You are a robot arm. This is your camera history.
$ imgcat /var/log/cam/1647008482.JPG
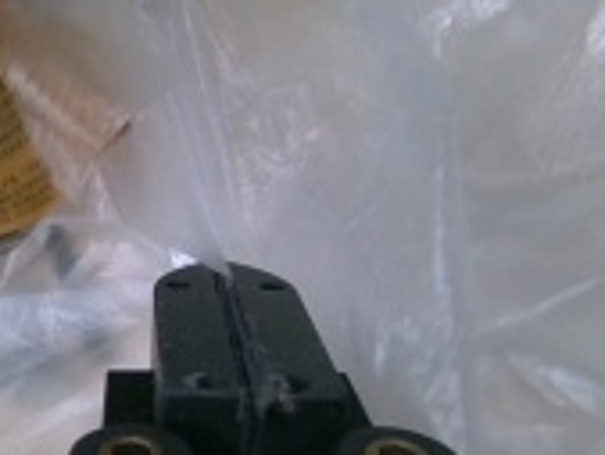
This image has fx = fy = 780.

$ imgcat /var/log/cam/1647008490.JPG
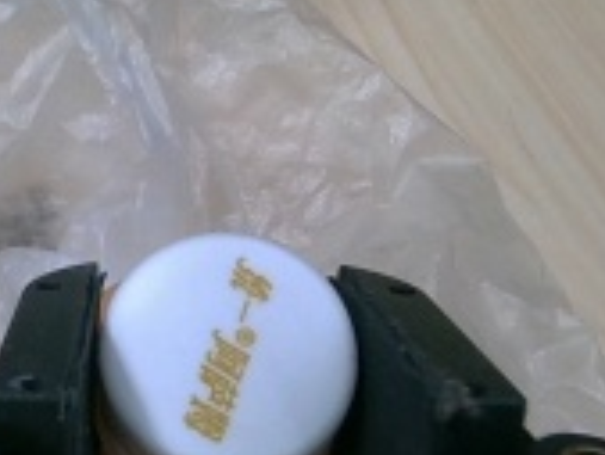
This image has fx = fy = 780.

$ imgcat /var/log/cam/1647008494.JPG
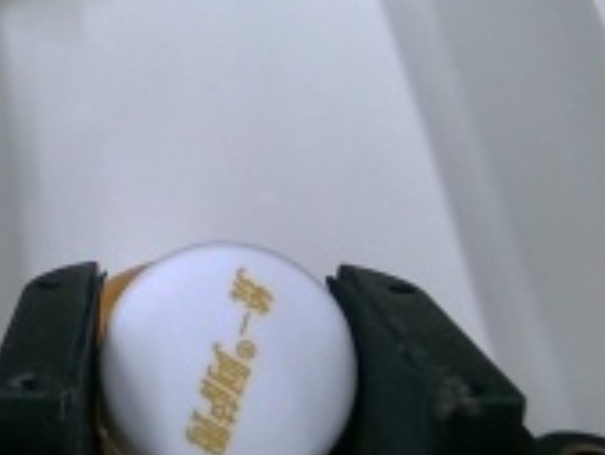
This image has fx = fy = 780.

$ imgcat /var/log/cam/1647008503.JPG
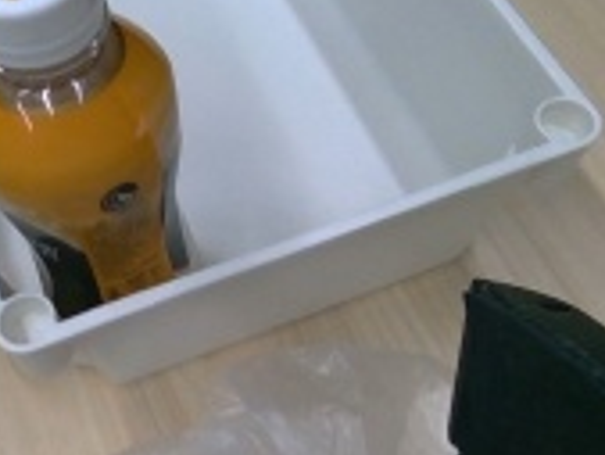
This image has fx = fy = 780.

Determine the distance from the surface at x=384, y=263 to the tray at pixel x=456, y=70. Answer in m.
0.081 metres
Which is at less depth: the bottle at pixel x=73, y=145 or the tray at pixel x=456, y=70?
the bottle
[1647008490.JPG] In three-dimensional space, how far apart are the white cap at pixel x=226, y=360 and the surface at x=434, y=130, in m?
0.186 metres
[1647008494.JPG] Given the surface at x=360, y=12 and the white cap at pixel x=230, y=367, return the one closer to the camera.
the white cap at pixel x=230, y=367
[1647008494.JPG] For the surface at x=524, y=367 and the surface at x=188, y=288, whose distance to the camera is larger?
the surface at x=524, y=367
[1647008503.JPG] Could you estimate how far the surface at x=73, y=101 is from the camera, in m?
0.176 metres
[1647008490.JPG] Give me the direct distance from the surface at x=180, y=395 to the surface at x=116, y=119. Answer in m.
0.166 metres
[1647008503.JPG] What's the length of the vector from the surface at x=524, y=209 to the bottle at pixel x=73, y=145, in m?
0.213 metres
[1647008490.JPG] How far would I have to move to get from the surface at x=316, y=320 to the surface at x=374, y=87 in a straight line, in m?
0.177 metres
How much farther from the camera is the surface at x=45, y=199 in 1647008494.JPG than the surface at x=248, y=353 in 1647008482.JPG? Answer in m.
0.203 metres
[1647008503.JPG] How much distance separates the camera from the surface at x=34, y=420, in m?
0.278 metres
